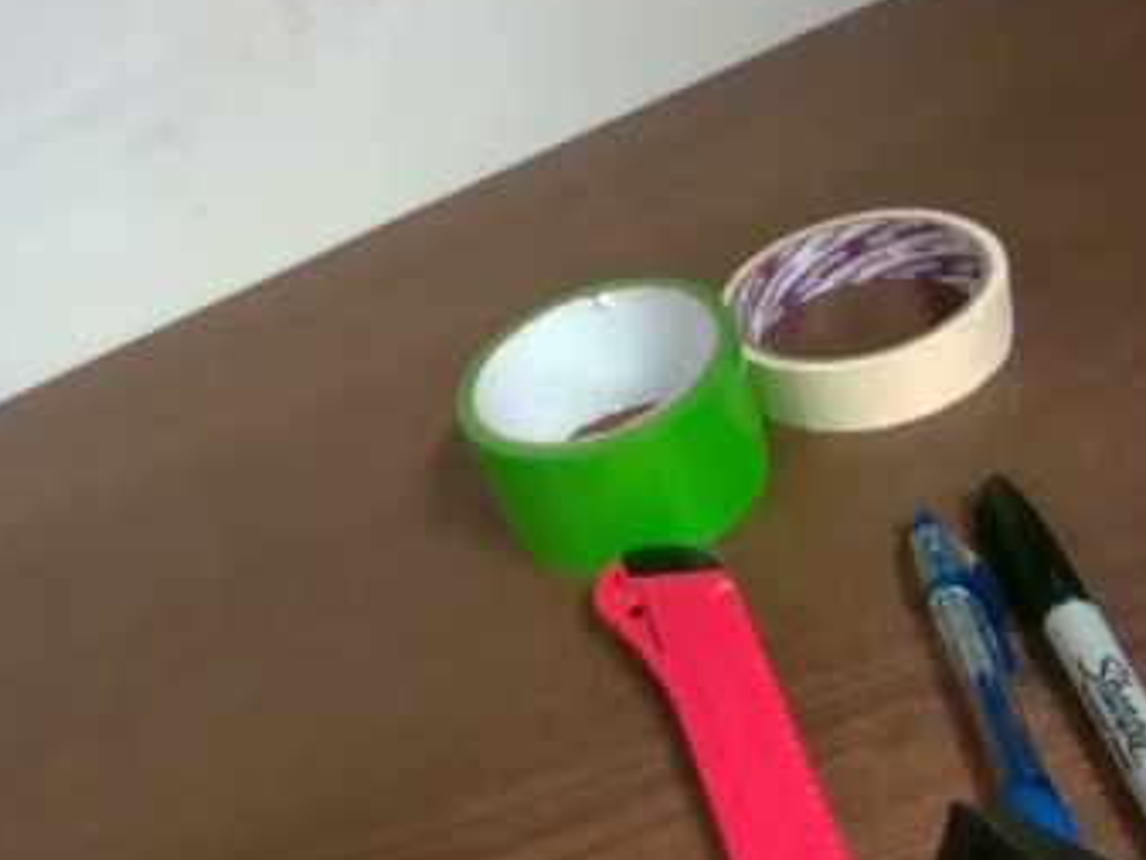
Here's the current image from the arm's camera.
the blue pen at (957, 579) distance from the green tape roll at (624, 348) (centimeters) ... 14
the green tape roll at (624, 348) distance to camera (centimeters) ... 38
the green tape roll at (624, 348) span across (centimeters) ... 8
